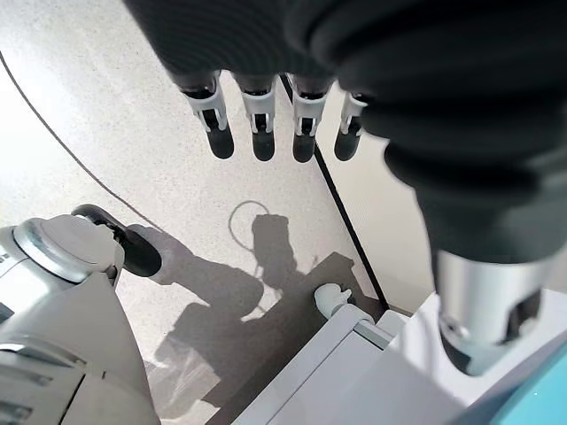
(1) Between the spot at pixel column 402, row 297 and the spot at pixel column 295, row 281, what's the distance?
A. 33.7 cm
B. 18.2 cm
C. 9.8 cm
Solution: A
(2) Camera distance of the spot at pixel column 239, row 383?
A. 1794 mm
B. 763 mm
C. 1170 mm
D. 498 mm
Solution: B
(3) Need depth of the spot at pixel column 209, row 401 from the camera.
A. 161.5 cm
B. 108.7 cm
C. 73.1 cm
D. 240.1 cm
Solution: C
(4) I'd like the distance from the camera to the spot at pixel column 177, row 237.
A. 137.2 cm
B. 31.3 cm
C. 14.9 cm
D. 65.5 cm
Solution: D
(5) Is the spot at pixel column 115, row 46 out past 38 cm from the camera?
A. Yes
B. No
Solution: A
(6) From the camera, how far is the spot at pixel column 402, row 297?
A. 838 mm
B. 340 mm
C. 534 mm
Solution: A
